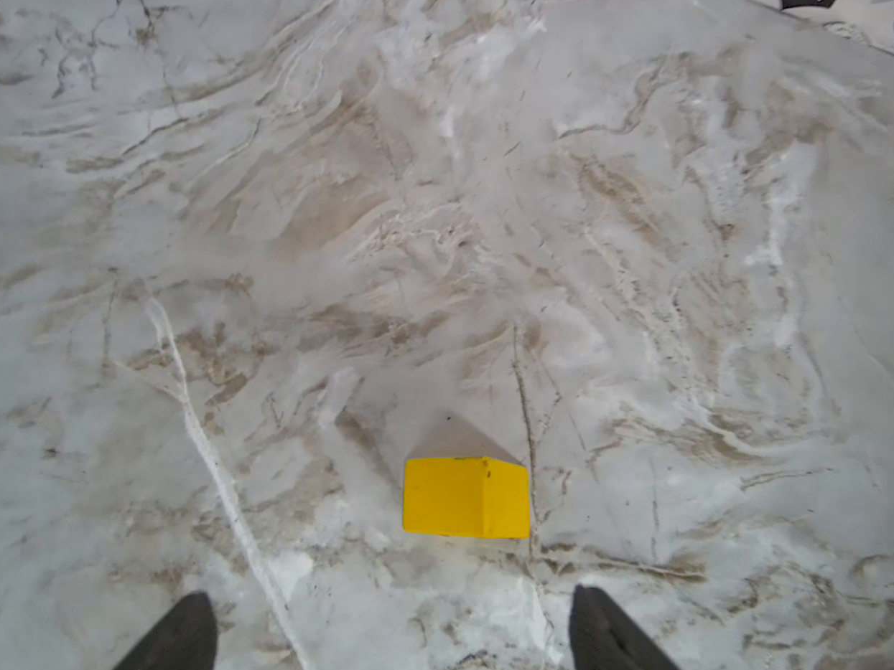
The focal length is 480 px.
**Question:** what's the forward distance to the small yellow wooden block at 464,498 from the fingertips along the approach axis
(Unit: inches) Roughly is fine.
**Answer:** 4

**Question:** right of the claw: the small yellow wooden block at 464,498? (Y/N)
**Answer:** Y

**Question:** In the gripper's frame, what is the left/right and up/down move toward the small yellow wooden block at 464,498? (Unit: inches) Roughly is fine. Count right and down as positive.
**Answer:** 1, 2

